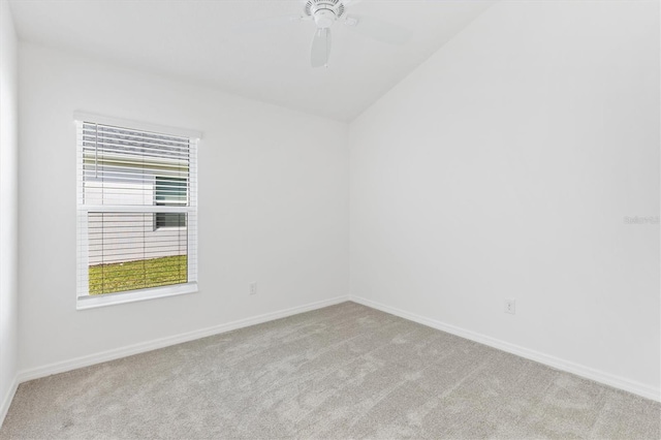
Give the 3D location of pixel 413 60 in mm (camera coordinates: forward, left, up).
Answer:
(3225, -802, 1540)

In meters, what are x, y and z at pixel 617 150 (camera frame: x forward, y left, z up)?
(2.18, -1.87, 0.46)

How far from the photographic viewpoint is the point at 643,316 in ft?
6.93

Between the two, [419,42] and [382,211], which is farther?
[382,211]

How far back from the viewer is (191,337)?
2951 millimetres

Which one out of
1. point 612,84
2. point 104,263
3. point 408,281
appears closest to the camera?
point 612,84

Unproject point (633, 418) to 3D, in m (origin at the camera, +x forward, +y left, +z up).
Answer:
(1.87, -1.69, -1.11)

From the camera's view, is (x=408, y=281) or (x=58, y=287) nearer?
(x=58, y=287)

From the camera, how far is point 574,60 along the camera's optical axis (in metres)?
2.35

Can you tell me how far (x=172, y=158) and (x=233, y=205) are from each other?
0.66m

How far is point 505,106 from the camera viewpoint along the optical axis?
2717 millimetres

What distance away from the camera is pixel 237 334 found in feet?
10.1

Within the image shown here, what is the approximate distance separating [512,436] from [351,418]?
82 centimetres

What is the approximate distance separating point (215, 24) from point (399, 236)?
2530 millimetres

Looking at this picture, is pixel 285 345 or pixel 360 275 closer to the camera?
pixel 285 345

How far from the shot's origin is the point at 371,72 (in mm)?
3264

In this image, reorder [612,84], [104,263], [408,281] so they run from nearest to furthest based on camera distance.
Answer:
[612,84], [104,263], [408,281]

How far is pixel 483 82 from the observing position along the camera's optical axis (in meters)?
2.85

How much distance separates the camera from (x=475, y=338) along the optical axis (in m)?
2.93

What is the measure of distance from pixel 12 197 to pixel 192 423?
1.75 meters

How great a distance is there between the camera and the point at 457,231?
3084 millimetres

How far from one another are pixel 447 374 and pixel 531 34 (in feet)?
8.55

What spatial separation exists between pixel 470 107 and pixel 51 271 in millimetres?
3516
